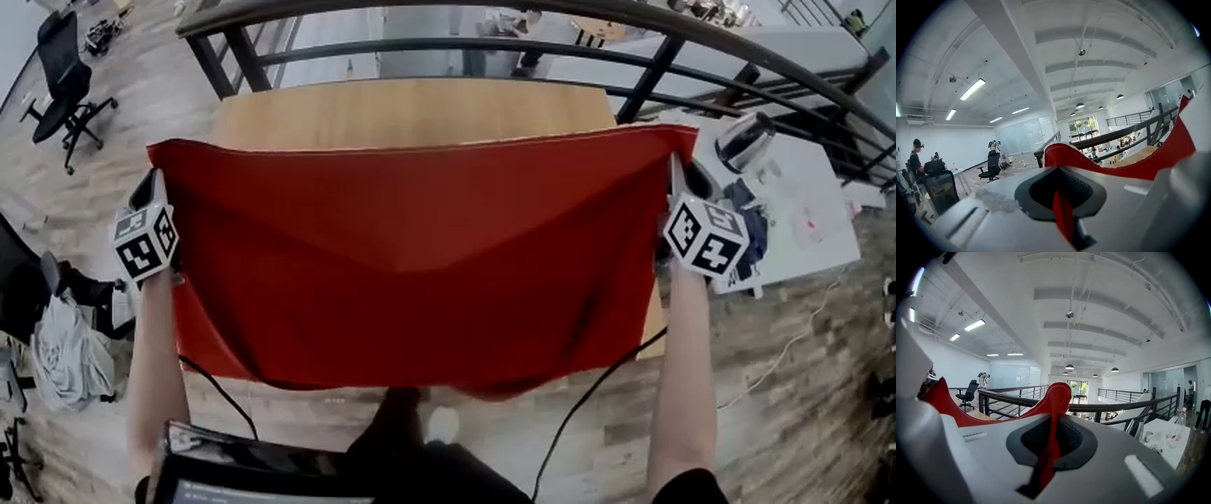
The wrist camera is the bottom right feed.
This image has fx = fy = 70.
> point [1026, 401] further than 0.4 metres from cam
Yep
> Could you estimate how far point [1052, 348] is from the camera (meters)?
5.02
> Point [1085, 338] or point [1099, 415]: which one is nearer the camera?
point [1099, 415]
> Compute the depth of point [1084, 341] in camera coordinates. In meters, please.
3.86
> Please estimate how far point [1072, 339] lies from point [1026, 401]. In meters, please.
4.13
> please estimate depth for point [1072, 339]
In meters, please.
3.85
> Does point [1082, 342] sit beyond the 9.2 metres mark from the camera?
Nope
